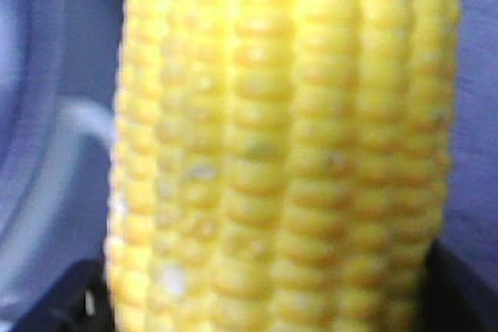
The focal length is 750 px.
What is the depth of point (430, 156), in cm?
9.8
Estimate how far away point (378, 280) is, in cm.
9.5
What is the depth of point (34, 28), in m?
0.207
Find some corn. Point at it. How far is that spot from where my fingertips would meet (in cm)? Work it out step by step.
Where the fingertips would meet: at (266, 311), depth ≈ 11.7 cm
Corn: at (287, 57), depth ≈ 9.0 cm
Ahead = object depth - fingertip depth = 9.0 - 11.7 = -2.7 cm
Right of the fingertips ≈ 0.2 cm
Down from the fingertips ≈ -3.8 cm
Total distance = √(ahead² + right² + down²) = √((-2.7)² + 0.2² + (-3.8)²) = 4.7 cm
